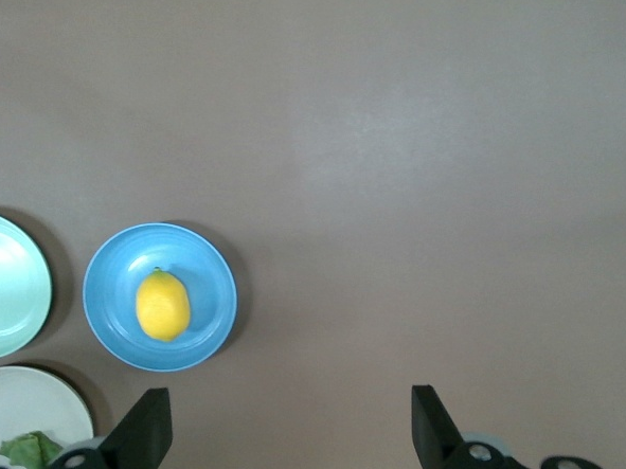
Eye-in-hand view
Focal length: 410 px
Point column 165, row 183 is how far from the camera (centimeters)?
Around 53.6 cm
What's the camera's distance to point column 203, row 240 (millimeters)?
Around 517 mm
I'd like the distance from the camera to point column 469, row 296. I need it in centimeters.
Around 54.9 cm
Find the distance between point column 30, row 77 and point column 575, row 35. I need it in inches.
Around 27.2 in
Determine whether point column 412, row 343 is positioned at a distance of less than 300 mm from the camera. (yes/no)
No
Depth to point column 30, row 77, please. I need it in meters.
Around 0.522 m
